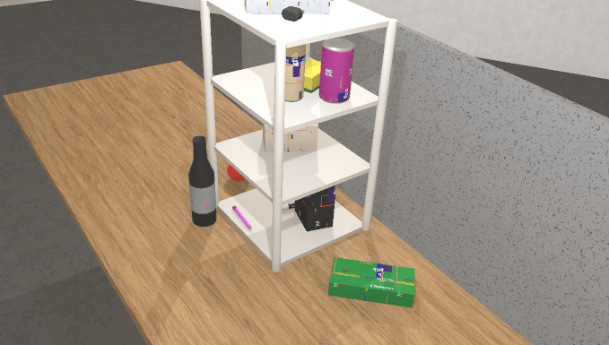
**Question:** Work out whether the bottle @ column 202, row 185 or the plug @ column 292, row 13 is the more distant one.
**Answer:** The bottle.

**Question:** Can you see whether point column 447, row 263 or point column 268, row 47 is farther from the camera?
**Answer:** Point column 268, row 47.

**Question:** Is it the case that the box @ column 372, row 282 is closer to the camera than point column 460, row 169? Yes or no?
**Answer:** Yes.

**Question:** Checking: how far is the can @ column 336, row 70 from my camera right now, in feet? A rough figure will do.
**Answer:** 4 feet.

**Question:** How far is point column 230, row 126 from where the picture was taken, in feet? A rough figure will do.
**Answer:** 6 feet.

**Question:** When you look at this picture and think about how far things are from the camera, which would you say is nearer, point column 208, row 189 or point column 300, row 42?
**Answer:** Point column 300, row 42.

